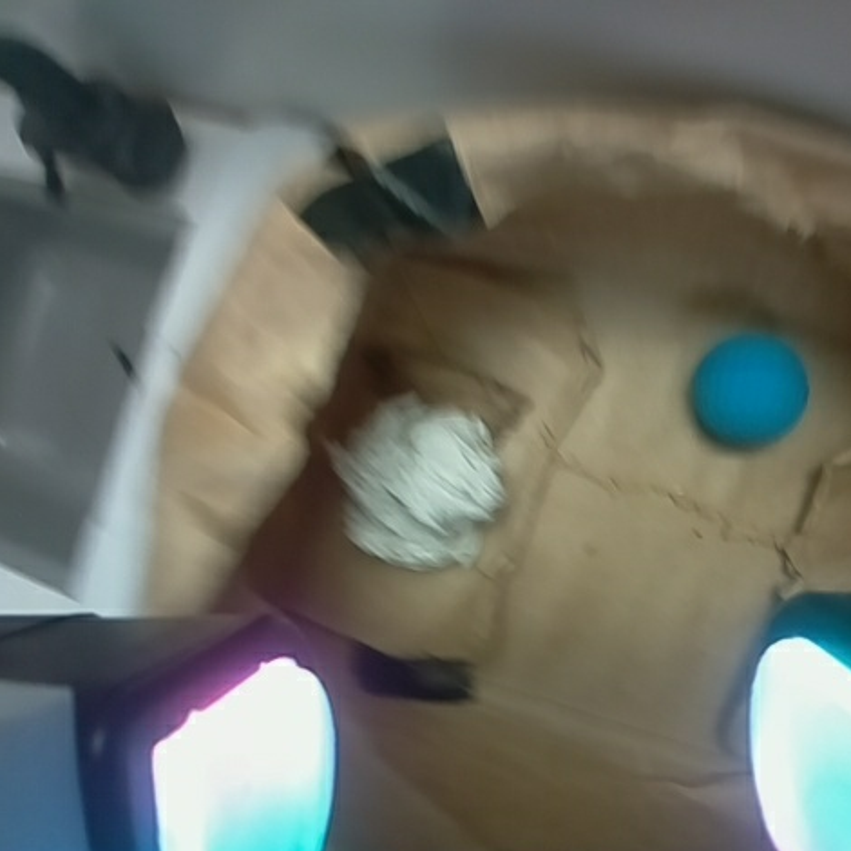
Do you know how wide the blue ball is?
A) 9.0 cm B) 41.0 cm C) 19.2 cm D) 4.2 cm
D)
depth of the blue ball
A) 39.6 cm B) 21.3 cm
B)
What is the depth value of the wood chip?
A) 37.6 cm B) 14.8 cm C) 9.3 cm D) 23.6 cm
D)
